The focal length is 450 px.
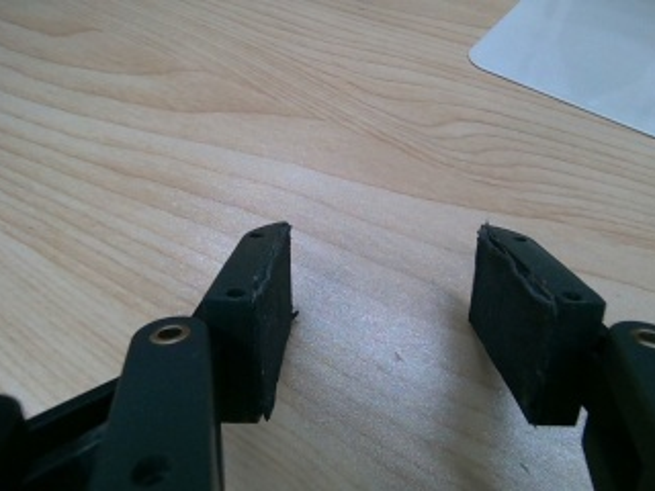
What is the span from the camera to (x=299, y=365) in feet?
0.33

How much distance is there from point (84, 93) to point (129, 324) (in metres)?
0.10

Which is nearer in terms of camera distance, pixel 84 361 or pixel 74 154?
pixel 84 361

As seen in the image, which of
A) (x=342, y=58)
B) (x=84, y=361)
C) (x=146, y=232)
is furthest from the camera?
(x=342, y=58)

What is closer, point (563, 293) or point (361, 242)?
point (563, 293)

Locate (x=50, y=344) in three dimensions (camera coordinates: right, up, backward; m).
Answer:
(-0.065, -0.023, -0.107)

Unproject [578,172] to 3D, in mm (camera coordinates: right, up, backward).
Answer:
(78, 22, -134)

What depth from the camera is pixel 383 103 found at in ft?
0.51

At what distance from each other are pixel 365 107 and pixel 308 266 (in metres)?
0.07

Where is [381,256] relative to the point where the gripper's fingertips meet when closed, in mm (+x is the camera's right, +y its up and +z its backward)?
(1, 3, -6)

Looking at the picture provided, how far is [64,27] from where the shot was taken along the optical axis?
0.18m

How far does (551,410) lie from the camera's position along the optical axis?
0.228 ft

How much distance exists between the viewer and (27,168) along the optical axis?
140 millimetres

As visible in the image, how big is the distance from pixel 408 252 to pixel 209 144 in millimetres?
73

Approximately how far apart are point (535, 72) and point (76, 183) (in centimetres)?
16.2

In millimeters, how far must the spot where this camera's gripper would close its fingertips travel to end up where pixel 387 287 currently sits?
5

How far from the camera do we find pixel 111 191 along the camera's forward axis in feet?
0.44

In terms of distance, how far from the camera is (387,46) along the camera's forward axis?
17.5 centimetres

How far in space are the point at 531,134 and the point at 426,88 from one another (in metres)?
0.04

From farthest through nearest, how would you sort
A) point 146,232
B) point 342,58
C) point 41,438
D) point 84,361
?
point 342,58
point 146,232
point 84,361
point 41,438

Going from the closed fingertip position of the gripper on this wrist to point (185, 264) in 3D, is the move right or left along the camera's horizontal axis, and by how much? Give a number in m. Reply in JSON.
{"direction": "left", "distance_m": 0.051}

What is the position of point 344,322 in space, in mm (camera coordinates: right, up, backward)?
(4, -19, -108)

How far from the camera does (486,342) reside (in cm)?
9.8

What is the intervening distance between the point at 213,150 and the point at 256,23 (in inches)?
2.96

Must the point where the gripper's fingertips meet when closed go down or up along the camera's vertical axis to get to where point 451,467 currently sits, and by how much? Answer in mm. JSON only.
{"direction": "down", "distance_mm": 39}

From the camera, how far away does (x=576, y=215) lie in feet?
0.41
